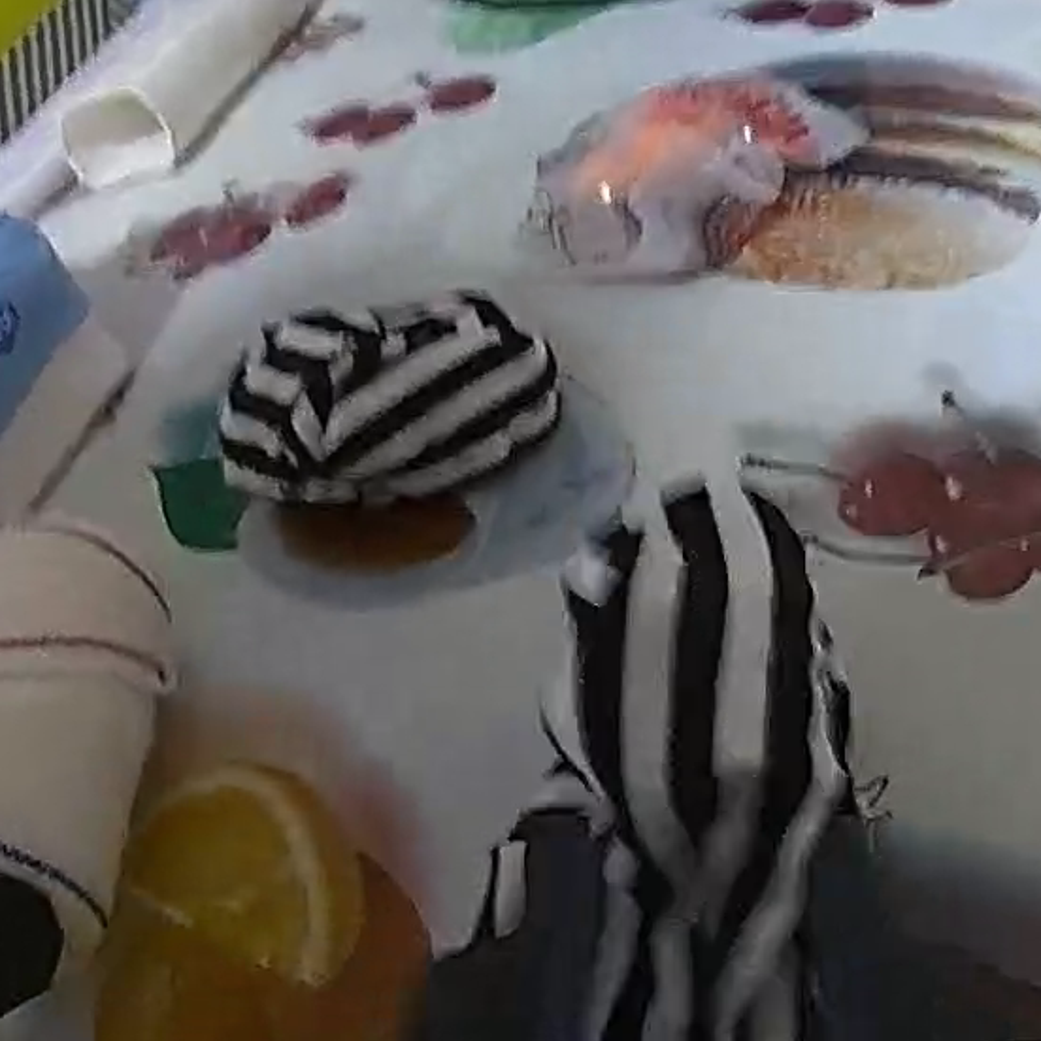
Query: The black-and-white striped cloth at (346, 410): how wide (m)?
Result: 0.04 m.
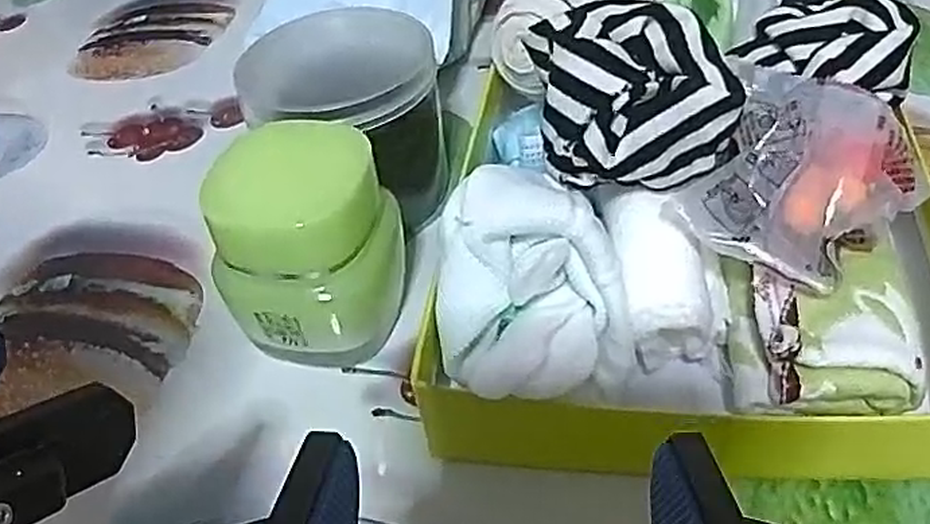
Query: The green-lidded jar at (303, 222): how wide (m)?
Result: 0.06 m.
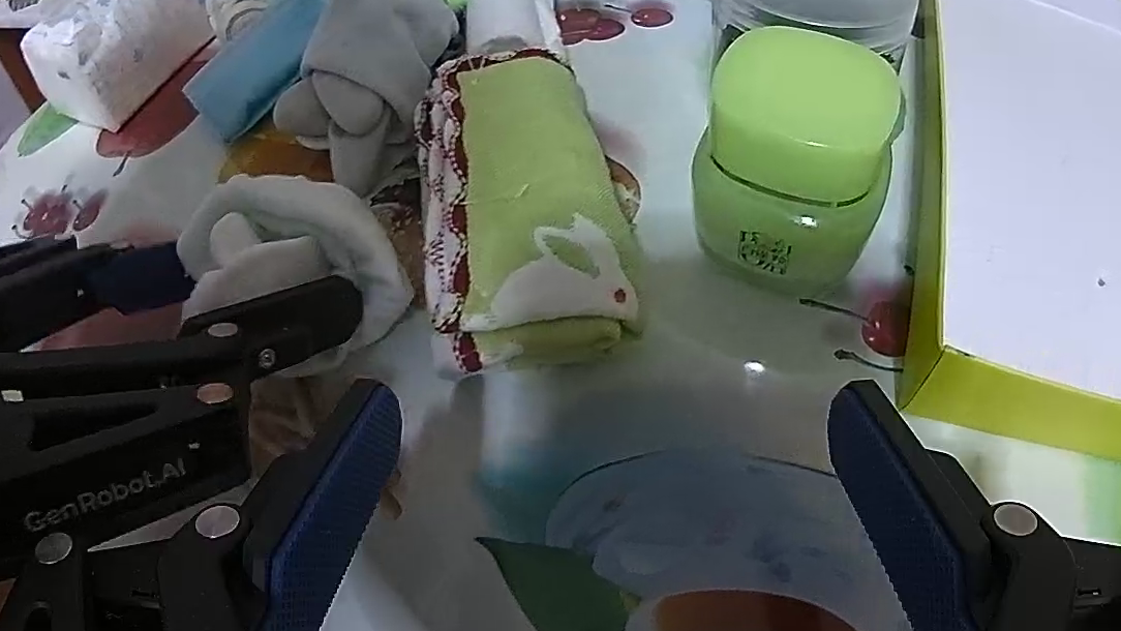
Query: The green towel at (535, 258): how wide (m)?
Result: 0.05 m.
